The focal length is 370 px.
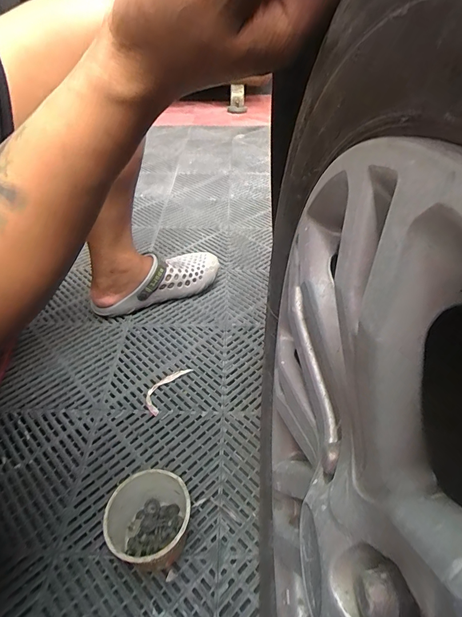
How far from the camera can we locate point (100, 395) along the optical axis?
615 millimetres

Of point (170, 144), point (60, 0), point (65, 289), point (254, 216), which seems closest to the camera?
point (60, 0)

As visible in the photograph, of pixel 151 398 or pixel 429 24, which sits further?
pixel 151 398

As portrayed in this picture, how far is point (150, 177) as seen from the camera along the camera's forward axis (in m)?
1.262

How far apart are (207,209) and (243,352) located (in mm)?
566

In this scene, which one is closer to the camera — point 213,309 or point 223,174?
point 213,309

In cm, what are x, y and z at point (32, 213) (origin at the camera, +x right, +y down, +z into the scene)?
(-12.0, -5.7, 22.5)

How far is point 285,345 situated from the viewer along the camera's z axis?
1.124 feet

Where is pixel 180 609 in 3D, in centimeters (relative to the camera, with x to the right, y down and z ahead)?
(-5.7, 34.5, 42.6)

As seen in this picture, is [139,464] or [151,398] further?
[151,398]

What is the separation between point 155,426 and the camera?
1.896 ft

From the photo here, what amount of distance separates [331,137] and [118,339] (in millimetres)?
616

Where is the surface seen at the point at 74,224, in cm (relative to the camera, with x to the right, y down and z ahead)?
(-9.8, -5.3, 23.3)

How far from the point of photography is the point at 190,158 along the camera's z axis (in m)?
1.410

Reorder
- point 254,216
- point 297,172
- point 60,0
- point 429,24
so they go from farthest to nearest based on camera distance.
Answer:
1. point 254,216
2. point 60,0
3. point 297,172
4. point 429,24

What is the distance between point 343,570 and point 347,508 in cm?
2.6

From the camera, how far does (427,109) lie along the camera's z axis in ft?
0.305

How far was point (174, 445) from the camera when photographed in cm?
56.2

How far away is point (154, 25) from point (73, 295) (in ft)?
2.377

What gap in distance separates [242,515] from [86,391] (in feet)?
1.051

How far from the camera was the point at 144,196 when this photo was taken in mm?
1170

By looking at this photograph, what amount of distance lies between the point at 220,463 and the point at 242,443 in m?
0.043

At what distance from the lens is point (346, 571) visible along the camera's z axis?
170 mm
